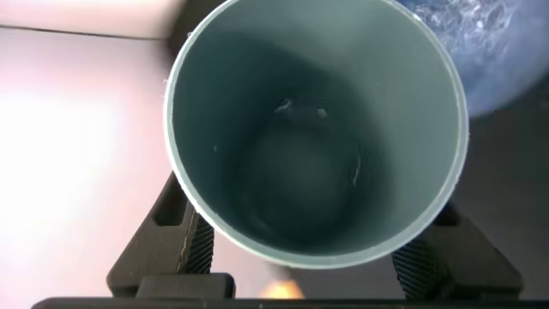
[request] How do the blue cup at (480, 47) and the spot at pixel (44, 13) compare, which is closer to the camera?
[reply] blue cup at (480, 47)
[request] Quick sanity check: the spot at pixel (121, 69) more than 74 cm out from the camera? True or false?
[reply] False.
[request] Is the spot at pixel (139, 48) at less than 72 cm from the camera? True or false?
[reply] True.
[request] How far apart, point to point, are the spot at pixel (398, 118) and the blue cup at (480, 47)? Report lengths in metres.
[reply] 0.147
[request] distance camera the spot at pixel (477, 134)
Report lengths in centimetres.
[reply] 19.8
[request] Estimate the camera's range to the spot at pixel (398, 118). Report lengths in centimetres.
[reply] 9.6
